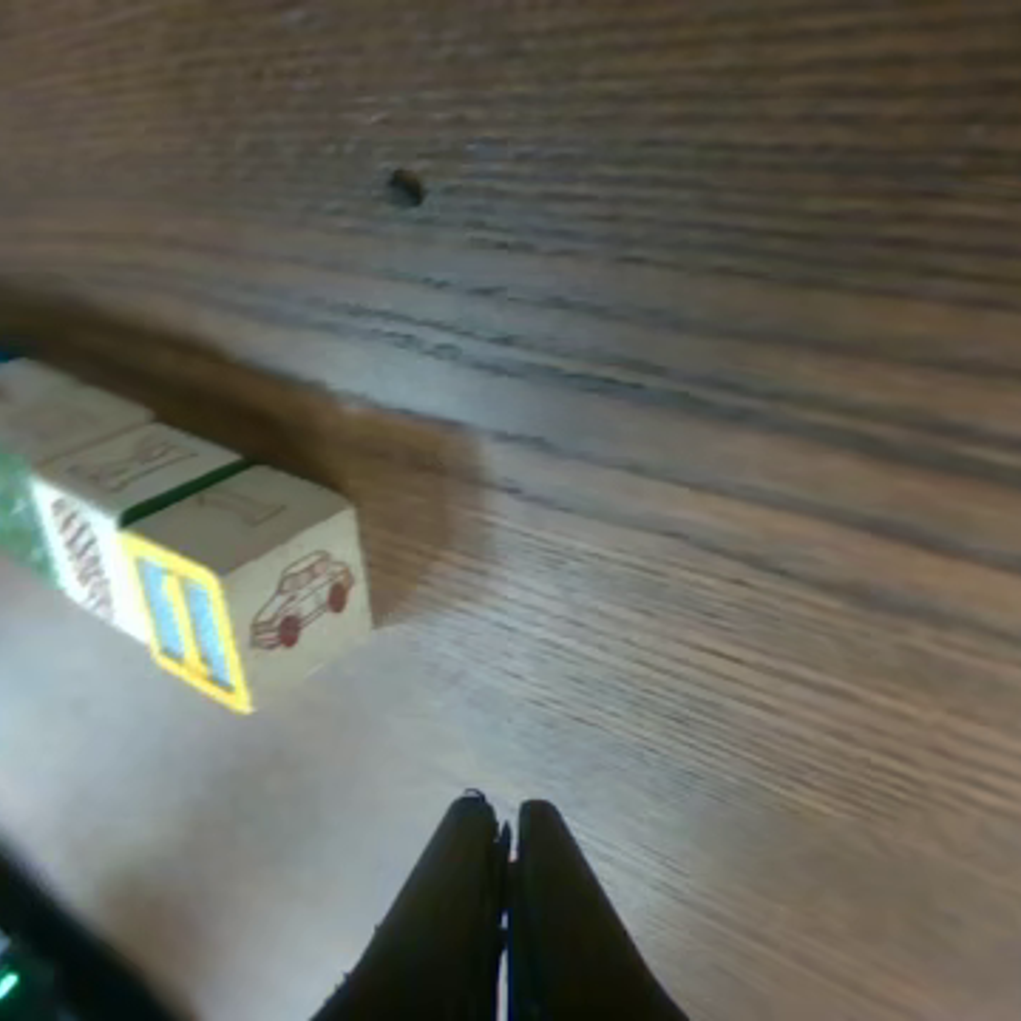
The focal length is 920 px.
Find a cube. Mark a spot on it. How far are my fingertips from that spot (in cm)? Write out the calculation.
Where the fingertips would meet: at (497, 846), depth ≈ 9.5 cm
Cube: at (245, 557), depth ≈ 15.0 cm
Forward = object depth − fingertip depth = 15.0 − 9.5 = 5.5 cm
Right of the fingertips ≈ -4.1 cm
Down from the fingertips ≈ -2.7 cm
Straight-line distance = √(forward² + right² + down²) = √(5.5² + (-4.1)² + (-2.7)²) = 7.4 cm
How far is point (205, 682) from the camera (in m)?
0.164
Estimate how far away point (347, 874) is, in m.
0.234
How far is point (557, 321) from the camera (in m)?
0.122
